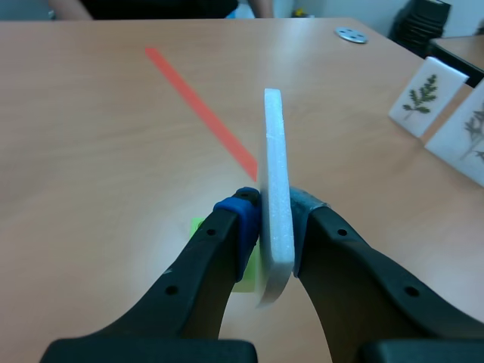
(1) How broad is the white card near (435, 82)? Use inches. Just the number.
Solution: 2.2
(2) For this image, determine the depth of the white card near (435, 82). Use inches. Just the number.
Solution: 14.9
